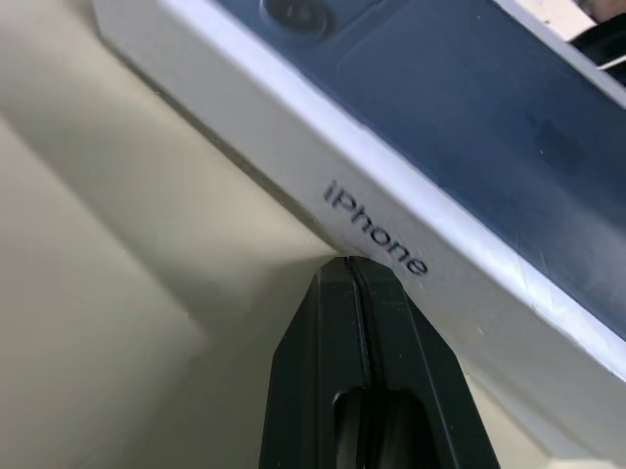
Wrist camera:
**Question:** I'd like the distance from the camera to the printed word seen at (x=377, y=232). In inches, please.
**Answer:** 3.2 inches

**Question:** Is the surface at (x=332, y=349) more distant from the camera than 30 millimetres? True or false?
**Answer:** true

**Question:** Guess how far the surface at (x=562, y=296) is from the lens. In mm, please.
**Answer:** 72 millimetres

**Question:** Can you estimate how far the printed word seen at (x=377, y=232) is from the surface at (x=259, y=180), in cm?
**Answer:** 3.4 centimetres

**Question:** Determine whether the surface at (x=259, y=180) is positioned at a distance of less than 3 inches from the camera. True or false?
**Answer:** false

